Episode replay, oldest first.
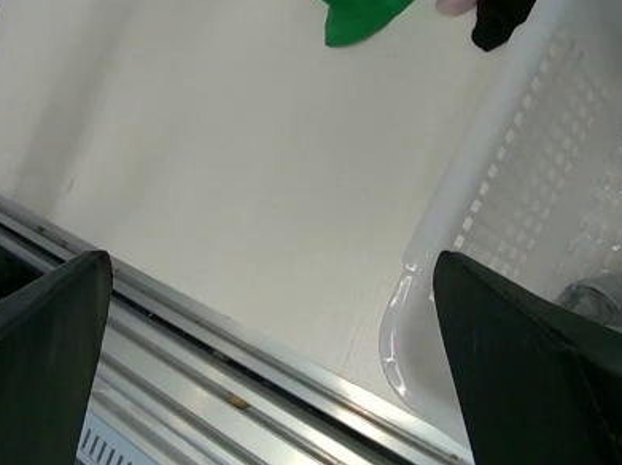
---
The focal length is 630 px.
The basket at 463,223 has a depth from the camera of 0.329 metres.
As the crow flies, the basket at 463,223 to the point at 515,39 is 0.101 metres.
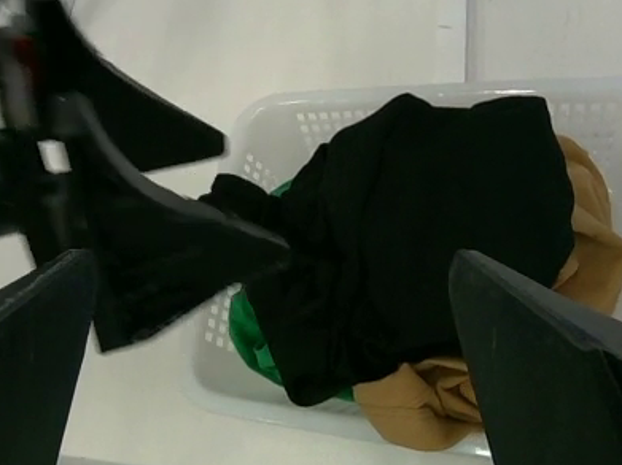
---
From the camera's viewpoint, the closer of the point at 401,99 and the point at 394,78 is the point at 401,99.
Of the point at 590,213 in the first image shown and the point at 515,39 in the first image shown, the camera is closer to the point at 515,39 in the first image shown.
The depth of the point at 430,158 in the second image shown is 0.364 metres.
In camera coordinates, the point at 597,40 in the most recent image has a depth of 0.583 metres.
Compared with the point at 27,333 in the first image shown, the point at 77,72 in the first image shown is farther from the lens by 0.556 metres.
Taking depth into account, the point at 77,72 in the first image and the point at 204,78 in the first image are 0.184 metres apart.
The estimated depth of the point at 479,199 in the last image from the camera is 0.364 metres.
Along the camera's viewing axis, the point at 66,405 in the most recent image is 0.129 metres out.
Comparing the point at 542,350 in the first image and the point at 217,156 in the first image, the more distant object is the point at 217,156 in the first image.
